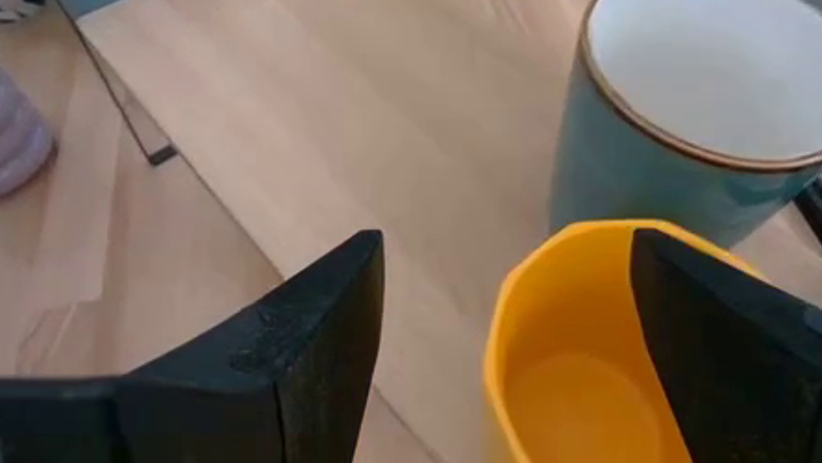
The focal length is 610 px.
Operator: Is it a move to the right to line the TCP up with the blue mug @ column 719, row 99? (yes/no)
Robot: yes
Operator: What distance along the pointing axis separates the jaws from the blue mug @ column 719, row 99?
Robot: Approx. 9.6 cm.
